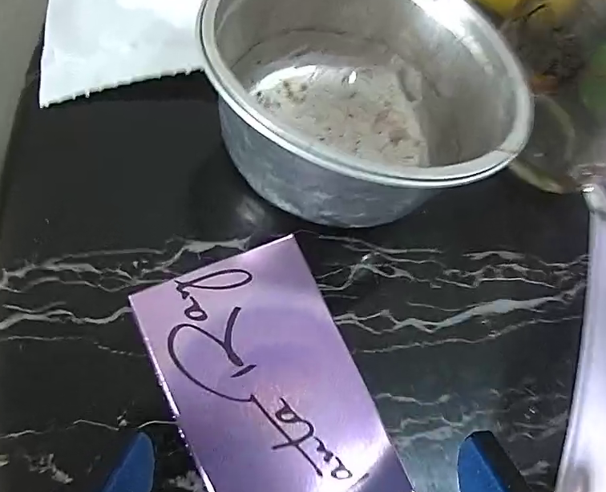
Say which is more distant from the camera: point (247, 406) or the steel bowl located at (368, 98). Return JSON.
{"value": "steel bowl located at (368, 98)"}

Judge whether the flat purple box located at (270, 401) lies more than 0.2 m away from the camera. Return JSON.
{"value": false}

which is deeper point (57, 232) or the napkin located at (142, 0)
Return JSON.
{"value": "napkin located at (142, 0)"}

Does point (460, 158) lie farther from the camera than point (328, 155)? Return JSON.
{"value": true}

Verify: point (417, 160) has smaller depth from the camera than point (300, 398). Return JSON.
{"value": false}

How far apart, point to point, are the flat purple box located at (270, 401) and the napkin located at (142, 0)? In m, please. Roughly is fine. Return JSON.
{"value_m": 0.16}

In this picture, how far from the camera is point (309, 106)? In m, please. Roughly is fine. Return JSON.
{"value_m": 0.18}

